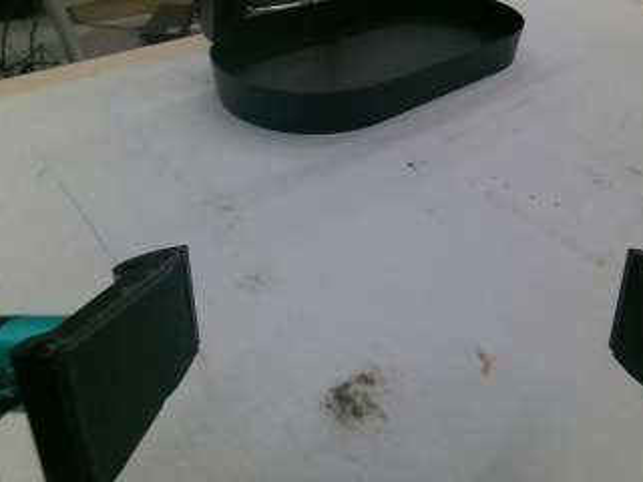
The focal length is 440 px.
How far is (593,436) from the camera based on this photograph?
15.0 cm

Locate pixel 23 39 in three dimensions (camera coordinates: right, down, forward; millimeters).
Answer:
(-1262, -860, 1965)

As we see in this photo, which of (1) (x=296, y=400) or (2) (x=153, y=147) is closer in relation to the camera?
(1) (x=296, y=400)

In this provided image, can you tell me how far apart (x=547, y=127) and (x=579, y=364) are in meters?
0.200

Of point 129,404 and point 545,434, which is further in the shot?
point 545,434

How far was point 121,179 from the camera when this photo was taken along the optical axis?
0.265 m

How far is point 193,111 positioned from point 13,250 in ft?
0.492

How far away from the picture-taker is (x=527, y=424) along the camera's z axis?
15.5 centimetres

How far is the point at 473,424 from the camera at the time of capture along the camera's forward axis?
0.156m

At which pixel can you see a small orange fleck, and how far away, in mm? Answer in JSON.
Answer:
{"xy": [485, 360], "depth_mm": 174}

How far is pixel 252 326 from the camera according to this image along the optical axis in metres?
0.190

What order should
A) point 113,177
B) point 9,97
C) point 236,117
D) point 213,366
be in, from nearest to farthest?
point 213,366 → point 113,177 → point 236,117 → point 9,97

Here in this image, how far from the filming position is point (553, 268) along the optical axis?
20.8 centimetres

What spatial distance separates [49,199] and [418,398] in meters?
0.223

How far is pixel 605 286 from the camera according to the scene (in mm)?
199

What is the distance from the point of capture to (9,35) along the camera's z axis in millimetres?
2002

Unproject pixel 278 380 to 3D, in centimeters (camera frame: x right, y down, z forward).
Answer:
(-1.6, 5.4, 17.1)

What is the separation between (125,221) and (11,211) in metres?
0.063
